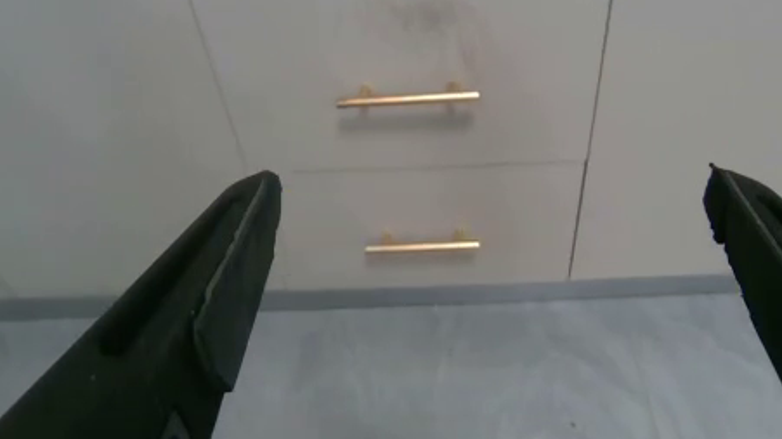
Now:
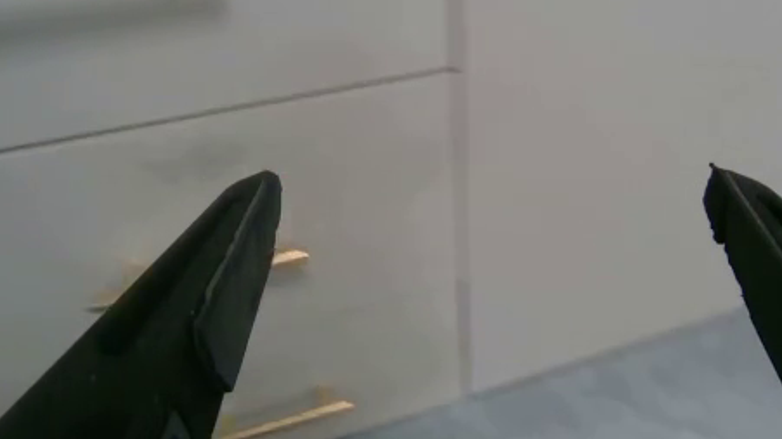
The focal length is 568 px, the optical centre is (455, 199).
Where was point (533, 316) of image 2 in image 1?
[637, 220]
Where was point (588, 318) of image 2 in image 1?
[685, 238]
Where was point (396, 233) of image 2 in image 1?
[544, 107]
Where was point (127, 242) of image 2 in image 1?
[368, 68]
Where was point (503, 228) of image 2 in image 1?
[626, 124]
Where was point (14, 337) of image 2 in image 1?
[281, 127]
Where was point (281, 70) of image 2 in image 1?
out of view
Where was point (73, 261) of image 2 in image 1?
[333, 75]
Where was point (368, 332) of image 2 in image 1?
[504, 194]
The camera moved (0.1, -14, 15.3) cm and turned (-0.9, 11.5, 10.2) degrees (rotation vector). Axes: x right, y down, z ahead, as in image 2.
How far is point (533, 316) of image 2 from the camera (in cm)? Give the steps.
Same point in image 1: (637, 220)
Lens distortion: small
With the camera's turn undone = (637, 220) rotated by (0.9, -11.5, -10.2) degrees = (518, 189)
Parallax in y = 189 − 316 = -127 px
Pixels from centre = 189 − 199 = -10 px
Depth = (focal length × move down − pixels from centre × move ahead) / parallax = (568 × (-14) − (-10) × 15.3) / (-127) = (-7952 − (-153)) / (-127) = -7799 / (-127) = 61.4 cm
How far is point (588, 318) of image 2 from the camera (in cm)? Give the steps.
Same point in image 1: (685, 238)
Lens distortion: small
With the camera's turn undone = (685, 238) rotated by (0.9, -11.5, -10.2) degrees = (563, 198)
Parallax in y = 198 − 318 = -120 px
Pixels from centre = 198 − 199 = -1 px
Depth = (focal length × move down − pixels from centre × move ahead) / parallax = (568 × (-14) − (-1) × 15.3) / (-120) = (-7952 − (-15.3)) / (-120) = -7936.7 / (-120) = 66.1 cm
